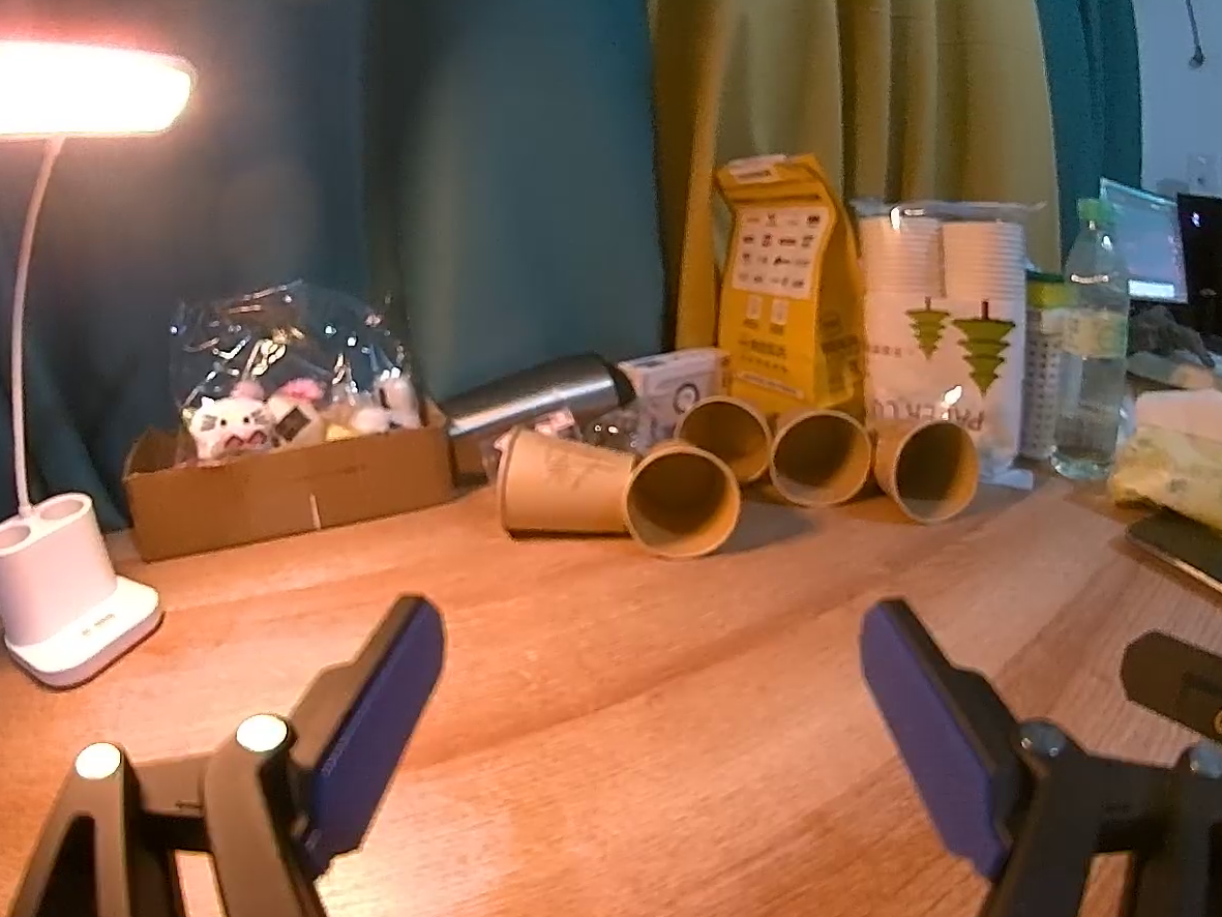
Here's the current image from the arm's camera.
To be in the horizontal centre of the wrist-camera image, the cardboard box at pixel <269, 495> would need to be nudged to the right.
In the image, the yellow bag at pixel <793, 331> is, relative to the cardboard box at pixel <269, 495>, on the right.
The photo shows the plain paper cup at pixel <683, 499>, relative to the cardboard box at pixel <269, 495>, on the right.
